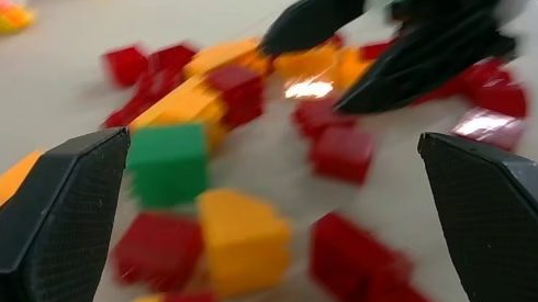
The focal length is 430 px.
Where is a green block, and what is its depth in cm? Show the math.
Location: (168, 155)
Edges: (165, 127), (170, 205)
Span in pixels = sqrt((170 - 165)^2 + (205 - 127)^2) = 78 px
Physical span ≈ 4.2 cm
Distance = focal length * physical span / span in pixels = 430 * 4.2 / 78 = 23.2 cm
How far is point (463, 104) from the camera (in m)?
0.307
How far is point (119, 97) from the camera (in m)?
0.343
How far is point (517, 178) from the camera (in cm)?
7.1
